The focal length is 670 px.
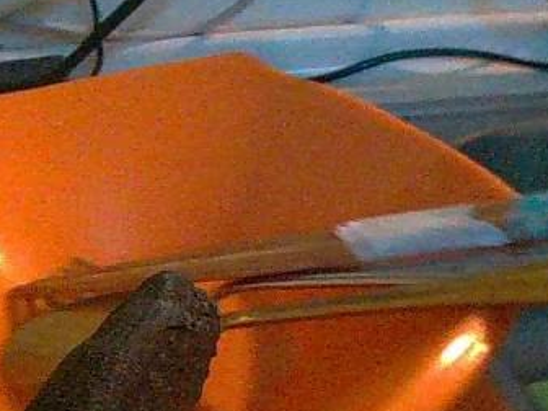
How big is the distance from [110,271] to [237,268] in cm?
4.5

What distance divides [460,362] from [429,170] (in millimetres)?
70

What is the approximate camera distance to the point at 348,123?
20.8 centimetres

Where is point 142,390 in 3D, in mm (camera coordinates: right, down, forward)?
(-15, 21, 76)

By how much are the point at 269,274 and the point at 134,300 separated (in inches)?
3.15

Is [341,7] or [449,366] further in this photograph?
[341,7]

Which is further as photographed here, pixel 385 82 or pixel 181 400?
pixel 385 82

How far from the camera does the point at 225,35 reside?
1.432 feet

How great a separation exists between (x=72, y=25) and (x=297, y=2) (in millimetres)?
137

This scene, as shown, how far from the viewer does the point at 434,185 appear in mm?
173

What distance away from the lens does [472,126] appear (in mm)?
380

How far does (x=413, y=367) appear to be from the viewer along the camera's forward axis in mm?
122

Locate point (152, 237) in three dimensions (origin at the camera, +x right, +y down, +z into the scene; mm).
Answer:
(-40, 11, 223)

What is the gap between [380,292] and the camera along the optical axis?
0.485ft

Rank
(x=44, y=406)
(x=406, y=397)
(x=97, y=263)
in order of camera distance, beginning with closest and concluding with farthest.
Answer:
(x=44, y=406) → (x=406, y=397) → (x=97, y=263)

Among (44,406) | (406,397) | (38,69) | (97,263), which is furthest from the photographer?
(38,69)

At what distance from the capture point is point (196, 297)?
9.9 cm

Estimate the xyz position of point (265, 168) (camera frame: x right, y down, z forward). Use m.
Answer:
(-0.002, -0.011, 0.219)

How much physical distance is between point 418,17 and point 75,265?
12.30 inches

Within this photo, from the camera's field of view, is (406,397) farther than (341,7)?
No

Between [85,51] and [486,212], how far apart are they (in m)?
0.290

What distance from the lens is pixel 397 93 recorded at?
0.422 metres

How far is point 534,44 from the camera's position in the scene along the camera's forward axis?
1.470 ft
